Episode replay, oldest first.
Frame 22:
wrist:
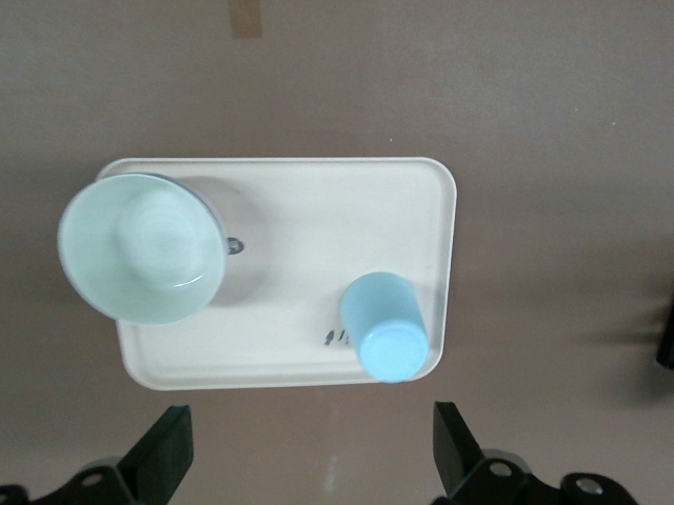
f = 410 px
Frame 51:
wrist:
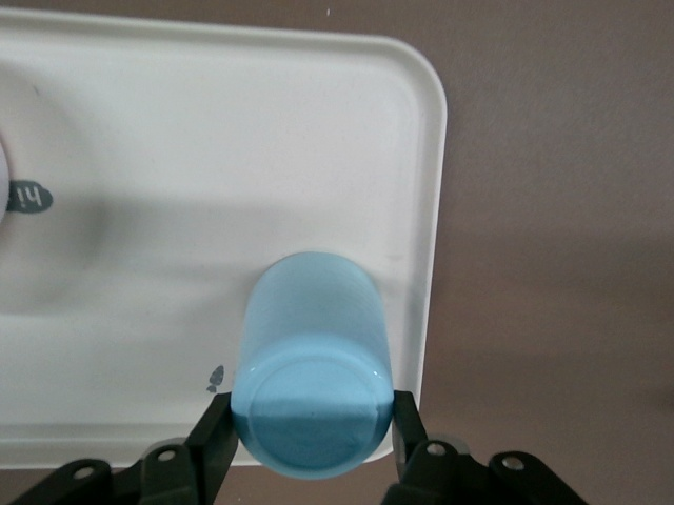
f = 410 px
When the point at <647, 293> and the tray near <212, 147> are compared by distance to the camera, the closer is the tray near <212, 147>.
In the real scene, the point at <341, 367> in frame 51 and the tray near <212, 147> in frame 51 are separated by 0.123 meters, point to point.
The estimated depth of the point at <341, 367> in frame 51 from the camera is 0.135 meters.
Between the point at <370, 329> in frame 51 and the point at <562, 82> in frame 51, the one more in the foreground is the point at <370, 329> in frame 51.
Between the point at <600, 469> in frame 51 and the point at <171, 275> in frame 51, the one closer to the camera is the point at <171, 275> in frame 51.
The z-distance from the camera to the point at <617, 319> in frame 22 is 0.420 meters.
